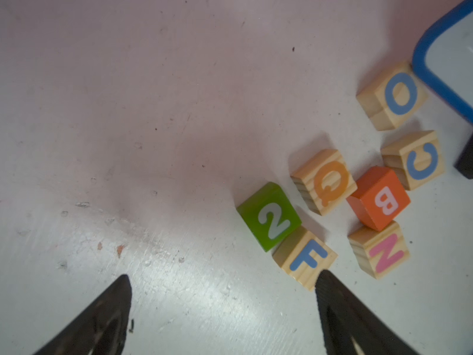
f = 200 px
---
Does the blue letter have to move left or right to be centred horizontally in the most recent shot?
Left.
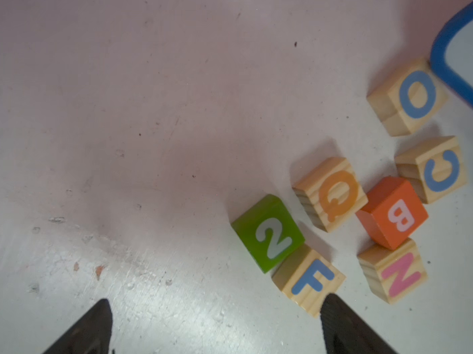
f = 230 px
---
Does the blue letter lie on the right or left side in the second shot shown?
Right.
